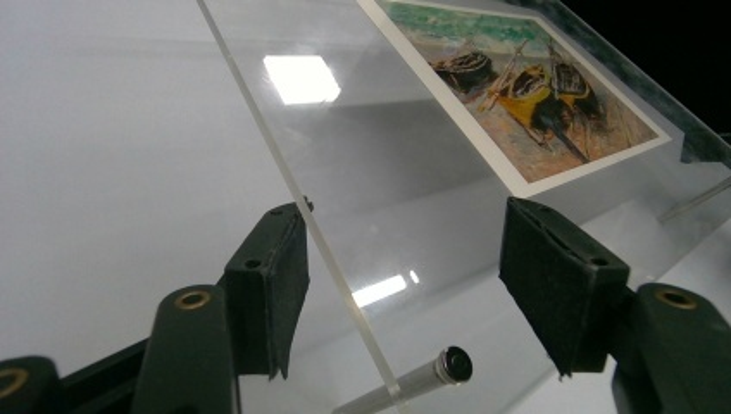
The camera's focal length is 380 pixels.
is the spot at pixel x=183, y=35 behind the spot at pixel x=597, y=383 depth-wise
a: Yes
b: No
a
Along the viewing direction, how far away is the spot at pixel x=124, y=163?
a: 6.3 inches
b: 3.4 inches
a
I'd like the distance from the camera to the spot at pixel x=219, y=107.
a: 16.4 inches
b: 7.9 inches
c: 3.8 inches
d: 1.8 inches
b
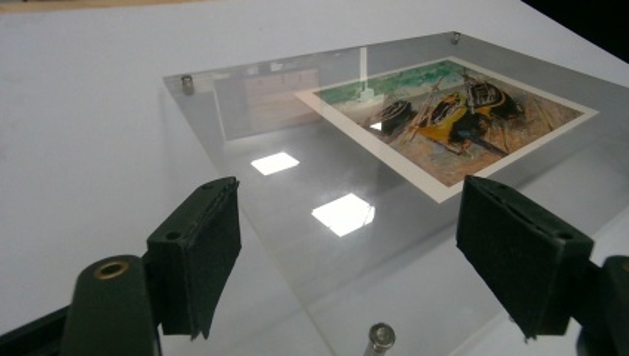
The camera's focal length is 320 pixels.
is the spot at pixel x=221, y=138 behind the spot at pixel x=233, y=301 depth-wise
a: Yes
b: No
a
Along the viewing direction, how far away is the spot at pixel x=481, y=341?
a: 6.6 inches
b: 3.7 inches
a
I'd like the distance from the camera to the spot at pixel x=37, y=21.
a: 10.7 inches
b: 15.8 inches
a
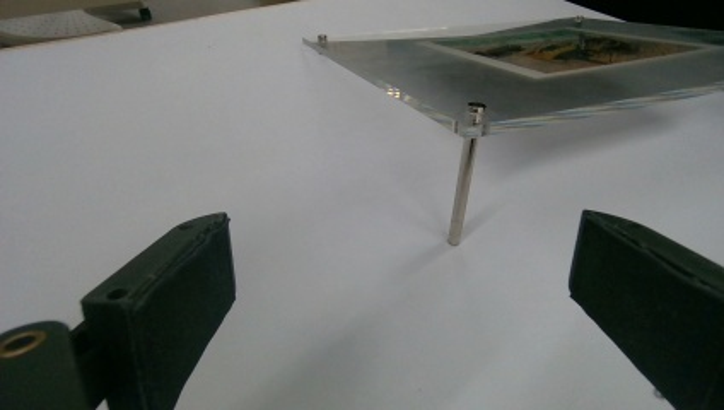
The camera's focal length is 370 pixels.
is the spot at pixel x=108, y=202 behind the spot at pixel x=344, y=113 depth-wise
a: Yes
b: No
b
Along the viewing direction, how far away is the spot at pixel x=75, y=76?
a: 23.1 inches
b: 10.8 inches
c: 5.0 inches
b
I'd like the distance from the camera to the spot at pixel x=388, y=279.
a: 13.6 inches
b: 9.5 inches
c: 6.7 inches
c
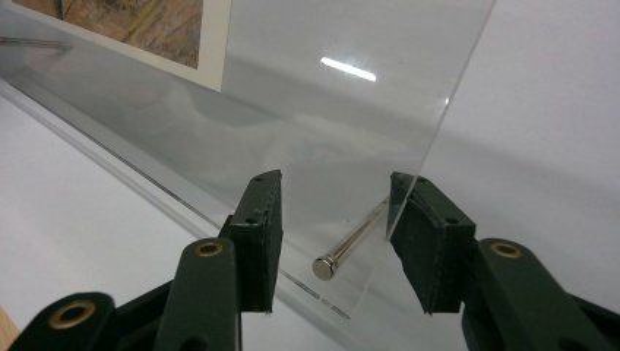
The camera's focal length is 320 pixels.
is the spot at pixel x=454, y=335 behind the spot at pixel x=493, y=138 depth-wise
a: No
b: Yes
a
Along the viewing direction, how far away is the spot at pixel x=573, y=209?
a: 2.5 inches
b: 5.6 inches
b
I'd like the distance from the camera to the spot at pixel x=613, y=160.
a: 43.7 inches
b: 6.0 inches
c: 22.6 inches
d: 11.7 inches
b
